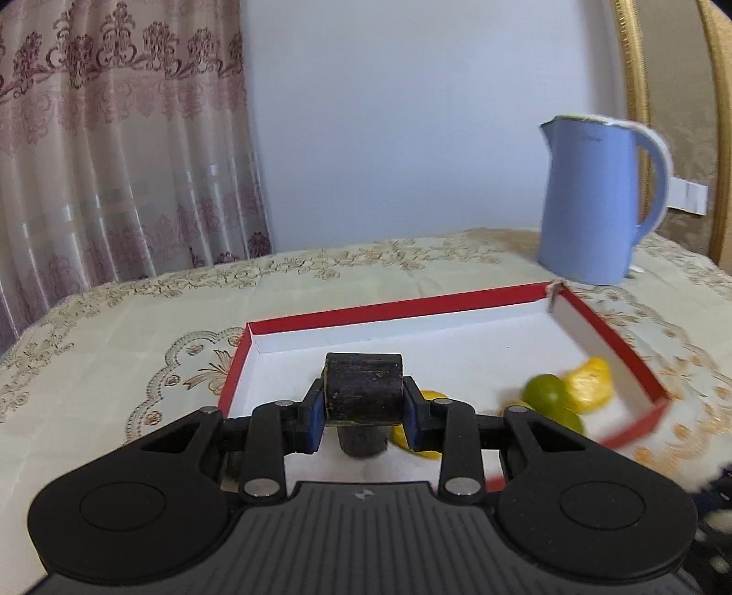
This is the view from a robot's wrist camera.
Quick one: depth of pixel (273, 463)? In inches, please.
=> 2.7 in
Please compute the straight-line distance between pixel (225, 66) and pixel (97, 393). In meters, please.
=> 1.215 m
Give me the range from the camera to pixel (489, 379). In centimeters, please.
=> 26.1 cm
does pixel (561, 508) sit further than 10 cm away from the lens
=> no
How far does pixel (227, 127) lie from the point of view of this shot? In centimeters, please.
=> 105.3 cm
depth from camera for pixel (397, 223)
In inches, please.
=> 45.1 in
